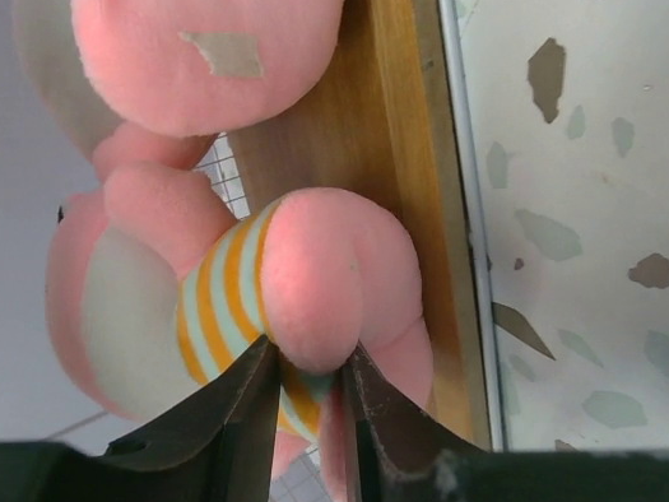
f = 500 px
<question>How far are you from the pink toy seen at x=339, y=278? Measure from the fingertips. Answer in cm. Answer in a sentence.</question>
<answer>The distance separating the pink toy seen at x=339, y=278 from the fingertips is 3.4 cm.</answer>
